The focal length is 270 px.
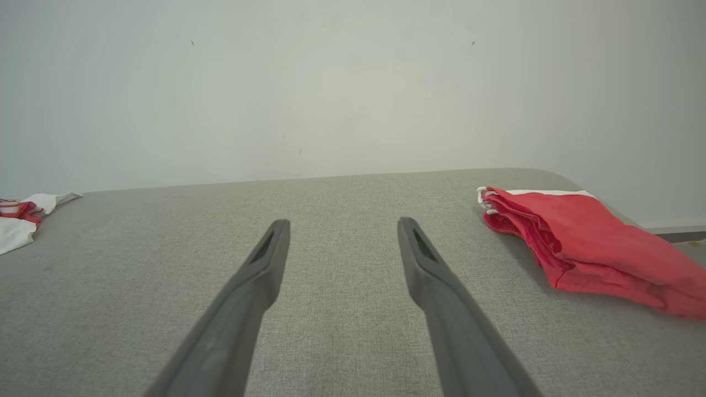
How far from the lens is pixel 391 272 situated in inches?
10.15

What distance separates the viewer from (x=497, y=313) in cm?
21.6

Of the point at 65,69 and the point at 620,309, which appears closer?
the point at 620,309

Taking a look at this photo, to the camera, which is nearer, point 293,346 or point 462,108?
point 293,346

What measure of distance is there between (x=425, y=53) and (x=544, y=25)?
23.0cm

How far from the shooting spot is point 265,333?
215 millimetres

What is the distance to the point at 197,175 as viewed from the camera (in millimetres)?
672

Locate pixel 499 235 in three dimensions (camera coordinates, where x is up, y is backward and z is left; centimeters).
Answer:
(-1.8, -29.4, -16.2)

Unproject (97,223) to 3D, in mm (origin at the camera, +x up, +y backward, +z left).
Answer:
(-6, -378, 375)

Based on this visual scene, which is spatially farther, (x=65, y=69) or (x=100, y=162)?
(x=100, y=162)

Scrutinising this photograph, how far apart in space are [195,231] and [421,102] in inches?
19.55

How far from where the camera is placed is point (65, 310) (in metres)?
0.244

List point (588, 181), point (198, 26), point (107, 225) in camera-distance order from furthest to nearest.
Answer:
point (588, 181) > point (198, 26) > point (107, 225)

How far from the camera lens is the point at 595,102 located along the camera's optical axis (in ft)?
1.813

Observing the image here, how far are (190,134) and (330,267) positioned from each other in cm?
56.3

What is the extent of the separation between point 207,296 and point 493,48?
2.111ft

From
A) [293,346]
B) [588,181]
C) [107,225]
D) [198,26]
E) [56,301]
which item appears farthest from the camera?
[588,181]

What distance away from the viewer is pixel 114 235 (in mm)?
343

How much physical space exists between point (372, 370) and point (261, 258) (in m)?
0.144

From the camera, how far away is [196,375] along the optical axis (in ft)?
0.180

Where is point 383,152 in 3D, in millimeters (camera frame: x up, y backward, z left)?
(157, -627, -71)

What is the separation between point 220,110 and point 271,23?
0.698 feet

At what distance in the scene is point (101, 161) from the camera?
2.171 ft
